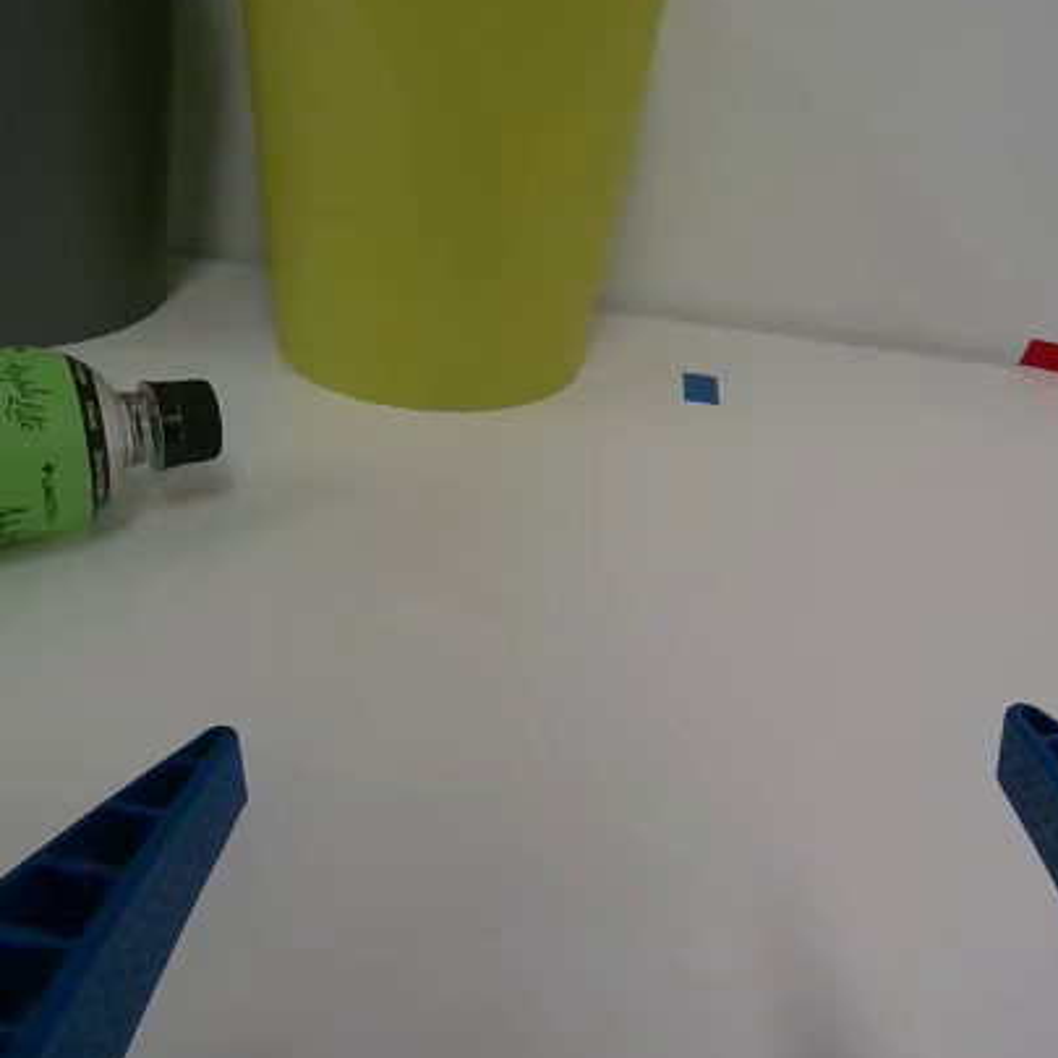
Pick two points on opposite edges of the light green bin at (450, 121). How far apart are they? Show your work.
Real size ≈ 16.9 cm
Edge pixels: (253, 102), (629, 166)
Size in pixels = √((629 - 253)² + (166 - 102)²) = 381 px
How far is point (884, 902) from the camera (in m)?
0.27
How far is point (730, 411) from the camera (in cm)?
53.5
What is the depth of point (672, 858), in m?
0.27
